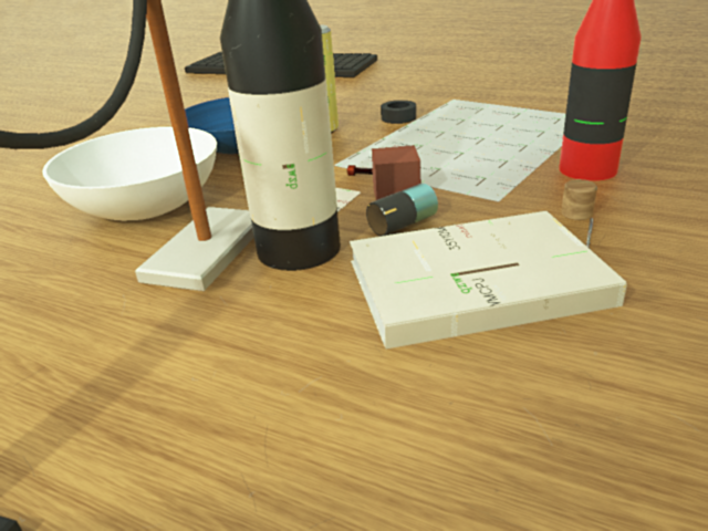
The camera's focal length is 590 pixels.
Input: Tell me how far into the scene the battery @ [402, 209] sits, measured from the camera.
Output: 53.7cm.
Input: Is the block @ [395, 169] less than 100cm out from the lens?
Output: Yep.
Input: Let me know how far beyond the spot at pixel [649, 482] the spot at pixel [299, 267] sits along the viewing direction.
Output: 20.0cm.
Input: Give me the depth of the book @ [480, 278].
Output: 44.2cm.
Input: Please tell me the depth of the spot at pixel [108, 81] as seen from the camera.
Output: 116.3cm.
Input: distance from camera to the spot at pixel [430, 48]?
Output: 123.1cm.
Input: Say which is more distant from the camera: the spot at pixel [87, 193] or the spot at pixel [558, 50].
Output: The spot at pixel [558, 50].
Input: what is distance of the spot at pixel [183, 131] to the camera
Output: 48.0cm.
